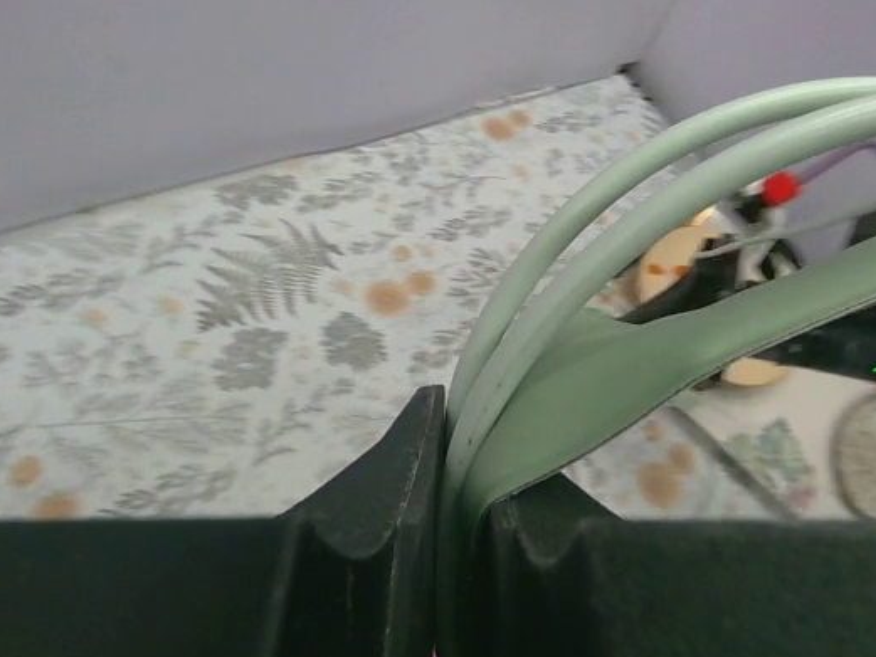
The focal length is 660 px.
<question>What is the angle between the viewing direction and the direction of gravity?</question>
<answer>Approx. 33 deg.</answer>
